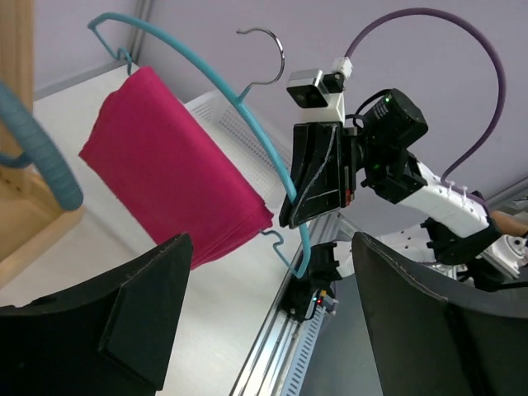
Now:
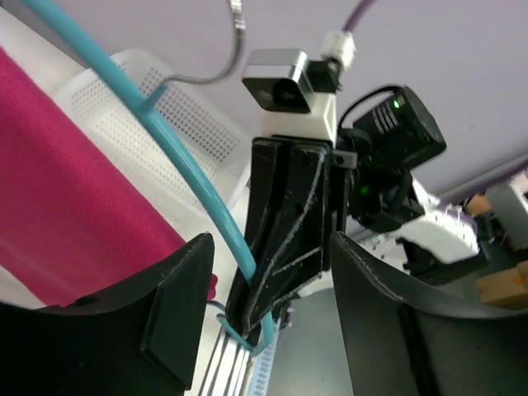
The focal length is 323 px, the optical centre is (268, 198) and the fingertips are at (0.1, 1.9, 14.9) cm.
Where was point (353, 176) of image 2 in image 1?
[361, 149]
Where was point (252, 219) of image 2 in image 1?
[294, 168]
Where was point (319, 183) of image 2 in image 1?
[334, 145]
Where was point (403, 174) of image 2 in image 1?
[400, 149]
